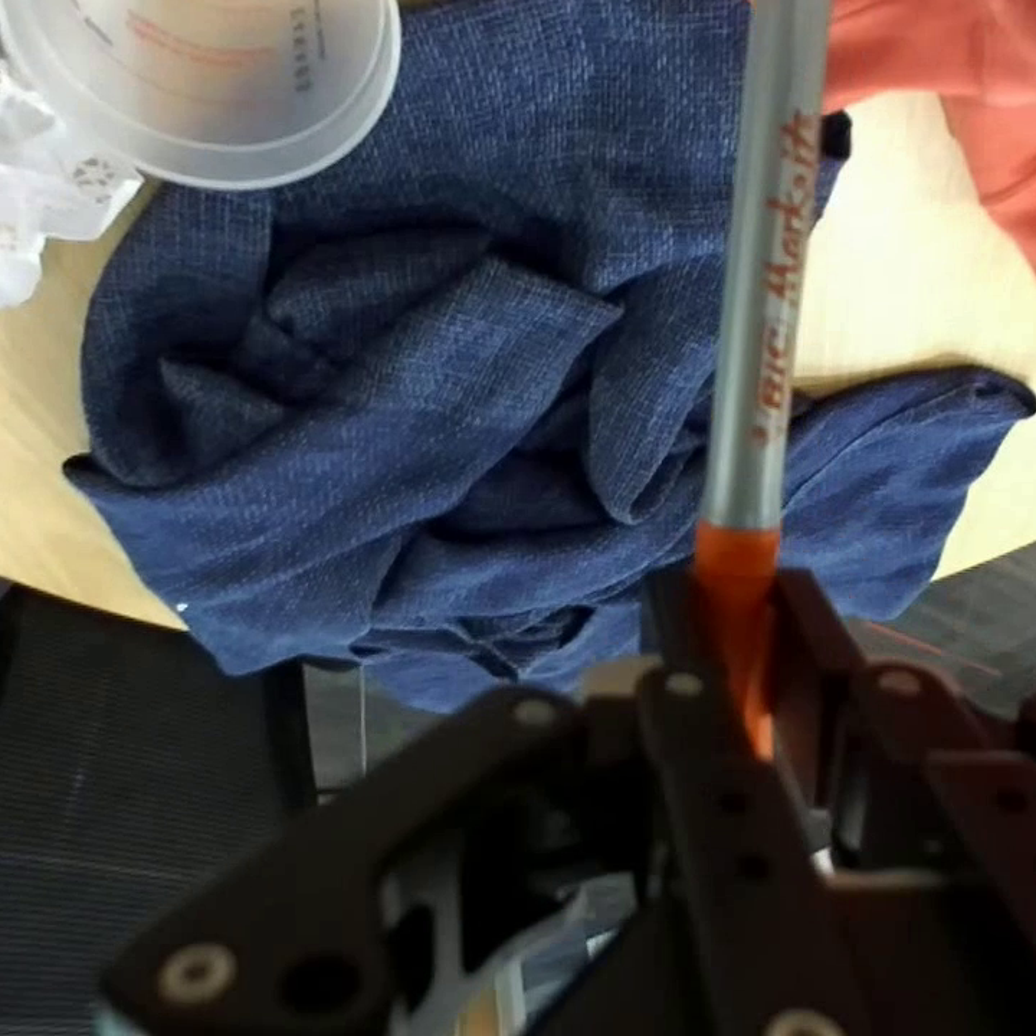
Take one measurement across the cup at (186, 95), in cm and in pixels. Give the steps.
True size ≈ 8.8 cm
Edges: (43, 95), (389, 95)
Apparent size = 389 − 43 = 346 px
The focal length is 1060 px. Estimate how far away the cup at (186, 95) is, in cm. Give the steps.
Distance = focal length × true size ÷ apparent size = 1060 × 8.8 ÷ 346 = 27.0 cm
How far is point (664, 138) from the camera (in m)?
0.41
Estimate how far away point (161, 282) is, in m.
0.43
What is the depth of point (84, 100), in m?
0.28
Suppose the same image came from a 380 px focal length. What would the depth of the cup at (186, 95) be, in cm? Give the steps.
Distance = focal length × true size ÷ apparent size = 380 × 8.8 ÷ 346 = 9.7 cm
